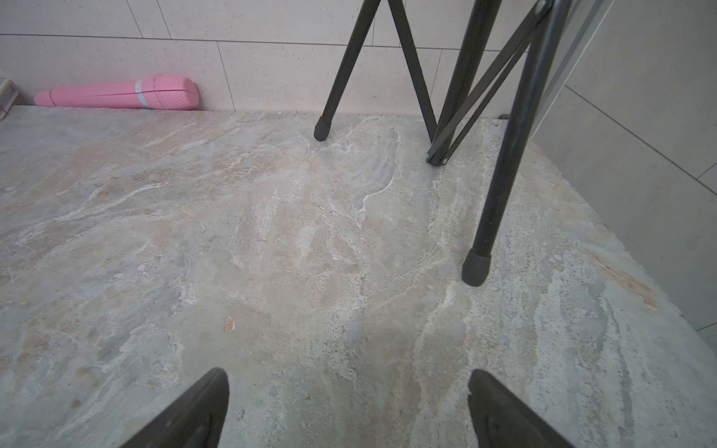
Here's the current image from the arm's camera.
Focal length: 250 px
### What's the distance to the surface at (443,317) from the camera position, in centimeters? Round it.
18 cm

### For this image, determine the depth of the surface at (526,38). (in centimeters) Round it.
14 cm

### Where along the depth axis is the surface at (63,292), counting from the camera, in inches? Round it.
7 in

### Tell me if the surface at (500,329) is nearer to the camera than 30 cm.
yes

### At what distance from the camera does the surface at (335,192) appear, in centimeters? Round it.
27 cm

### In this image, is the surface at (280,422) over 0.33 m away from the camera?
no

